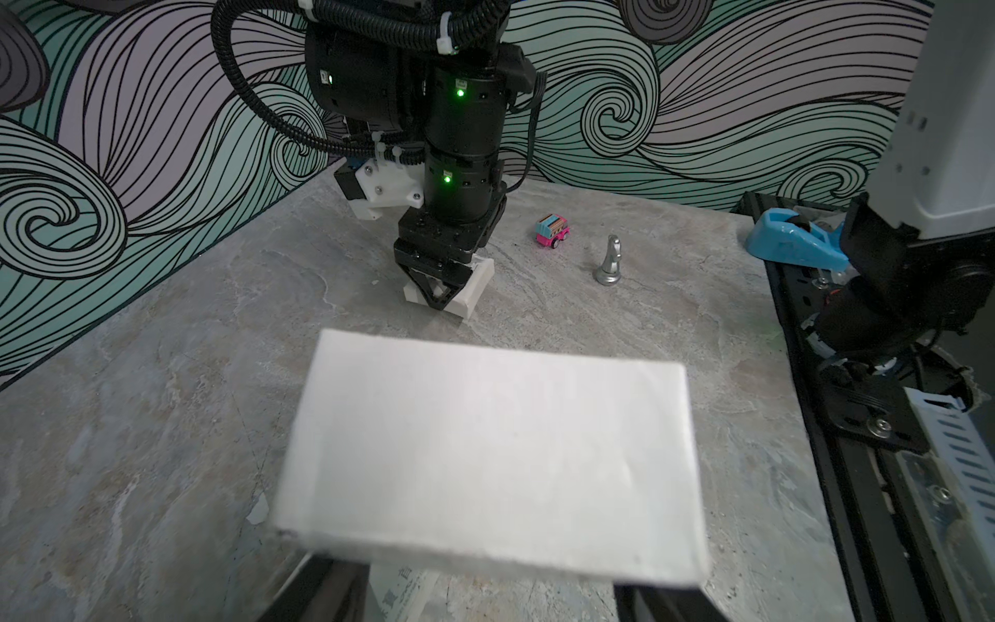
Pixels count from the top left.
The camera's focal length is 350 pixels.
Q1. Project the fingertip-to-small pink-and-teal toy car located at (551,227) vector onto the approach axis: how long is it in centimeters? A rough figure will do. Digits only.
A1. 39

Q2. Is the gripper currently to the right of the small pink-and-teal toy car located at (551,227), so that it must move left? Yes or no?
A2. No.

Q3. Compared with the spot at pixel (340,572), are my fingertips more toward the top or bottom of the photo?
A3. Top.

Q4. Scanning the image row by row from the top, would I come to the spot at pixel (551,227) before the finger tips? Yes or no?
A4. Yes.

